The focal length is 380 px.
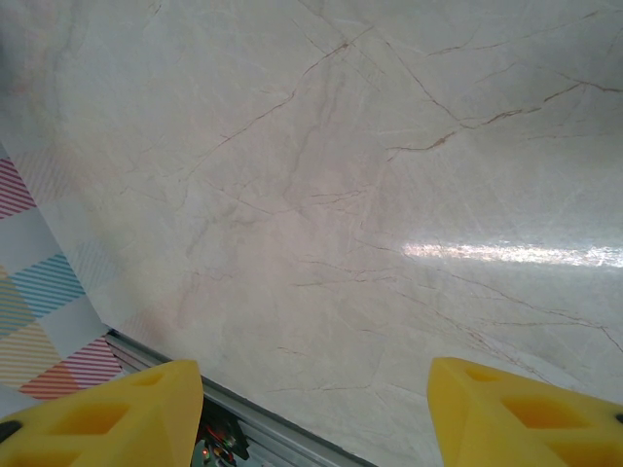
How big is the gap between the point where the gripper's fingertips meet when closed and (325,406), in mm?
222

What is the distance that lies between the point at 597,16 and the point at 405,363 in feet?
0.567

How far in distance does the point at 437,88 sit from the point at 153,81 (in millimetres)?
188

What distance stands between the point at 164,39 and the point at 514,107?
192 mm

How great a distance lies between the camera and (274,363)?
31.4cm

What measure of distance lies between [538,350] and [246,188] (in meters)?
0.171

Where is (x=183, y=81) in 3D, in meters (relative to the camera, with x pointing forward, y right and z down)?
(0.226, -0.073, -0.091)

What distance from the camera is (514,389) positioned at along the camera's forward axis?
0.234 feet

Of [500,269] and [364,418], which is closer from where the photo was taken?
[500,269]

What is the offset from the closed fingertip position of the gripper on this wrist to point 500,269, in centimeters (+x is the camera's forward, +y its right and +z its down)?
(5.9, 7.6, -2.1)

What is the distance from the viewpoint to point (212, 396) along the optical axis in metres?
0.449

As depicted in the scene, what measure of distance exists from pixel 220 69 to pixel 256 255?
0.117m

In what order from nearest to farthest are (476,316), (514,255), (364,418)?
(514,255)
(476,316)
(364,418)

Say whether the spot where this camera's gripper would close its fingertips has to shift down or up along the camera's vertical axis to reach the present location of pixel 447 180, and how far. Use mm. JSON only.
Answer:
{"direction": "up", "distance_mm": 56}

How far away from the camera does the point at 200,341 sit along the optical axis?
1.313 feet

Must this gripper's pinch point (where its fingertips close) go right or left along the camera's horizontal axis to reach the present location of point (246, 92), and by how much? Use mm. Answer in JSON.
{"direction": "left", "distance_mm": 33}

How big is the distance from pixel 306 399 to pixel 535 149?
0.834 ft

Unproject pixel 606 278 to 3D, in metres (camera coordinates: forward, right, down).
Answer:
(0.129, 0.102, 0.015)

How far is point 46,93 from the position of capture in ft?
1.203

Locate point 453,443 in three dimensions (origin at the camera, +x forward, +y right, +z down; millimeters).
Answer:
(79, 30, 43)

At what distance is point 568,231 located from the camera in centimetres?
13.0

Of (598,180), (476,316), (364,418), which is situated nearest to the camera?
(598,180)

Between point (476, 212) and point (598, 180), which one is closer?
point (598, 180)

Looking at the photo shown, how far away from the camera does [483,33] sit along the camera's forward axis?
0.120 metres

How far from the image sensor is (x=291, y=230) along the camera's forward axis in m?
0.224

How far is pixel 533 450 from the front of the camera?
5.4cm
